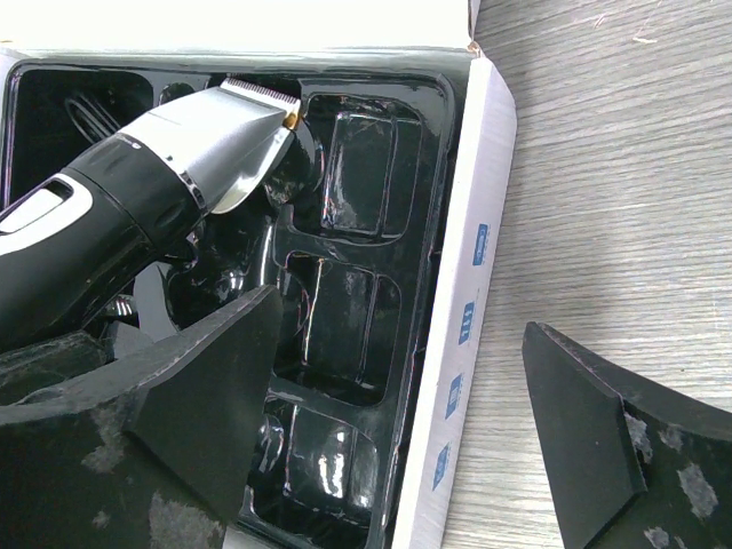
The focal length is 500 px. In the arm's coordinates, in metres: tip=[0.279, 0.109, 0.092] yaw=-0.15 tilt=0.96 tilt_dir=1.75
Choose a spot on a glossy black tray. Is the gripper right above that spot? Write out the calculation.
Glossy black tray: at (332, 235)
Where the gripper would land: (425, 324)
Error right in the image ≈ -0.042 m
Error up in the image ≈ 0.033 m
Image right, in the arm's axes = (cos(yaw), sin(yaw)) = (cos(-0.15), sin(-0.15)) = (0.989, -0.149)
Image up, in the arm's axes = (-sin(yaw), cos(yaw)) = (0.149, 0.989)
Move = error right × image right + error up × image up = -0.042 × (0.989, -0.149) + 0.033 × (0.149, 0.989) = (-0.037, 0.039) m
Target = tip + move = (0.279, 0.109) + (-0.037, 0.039) = (0.242, 0.148) m
Length of the move = √((-0.037)² + 0.039²) = 0.054 m
Lined up (within 0.02 m)? 0.054 ≥ 0.02, so no
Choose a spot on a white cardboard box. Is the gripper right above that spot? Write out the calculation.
White cardboard box: at (150, 31)
Where the gripper would land: (425, 324)
Error right in the image ≈ -0.126 m
Error up in the image ≈ 0.123 m
Image right, in the arm's axes = (cos(yaw), sin(yaw)) = (cos(-0.15), sin(-0.15)) = (0.989, -0.149)
Image up, in the arm's axes = (-sin(yaw), cos(yaw)) = (0.149, 0.989)
Move = error right × image right + error up × image up = -0.126 × (0.989, -0.149) + 0.123 × (0.149, 0.989) = (-0.106, 0.140) m
Target = tip + move = (0.279, 0.109) + (-0.106, 0.140) = (0.173, 0.249) m
Length of the move = √((-0.106)² + 0.140²) = 0.176 m
Lined up (within 0.02 m)? 0.176 ≥ 0.02, so no
